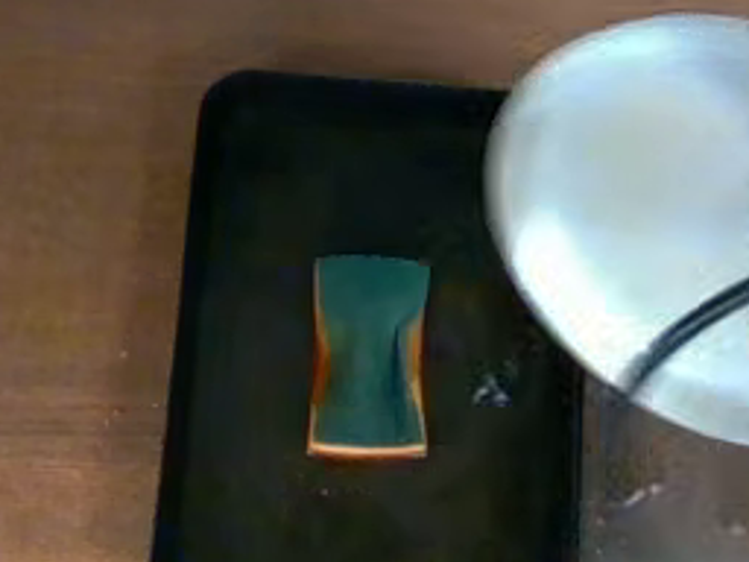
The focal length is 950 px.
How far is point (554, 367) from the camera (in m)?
0.48
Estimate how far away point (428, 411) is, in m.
0.47
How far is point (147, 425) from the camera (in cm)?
46.4
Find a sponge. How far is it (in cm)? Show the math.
Location: (367, 285)
Edge pixels: (366, 458), (370, 256)
Apparent size = √((370 − 366)² + (458 − 256)²) = 202 px
Actual size ≈ 9.7 cm
Depth = focal length × actual size / apparent size = 950 × 9.7 / 202 = 45.6 cm
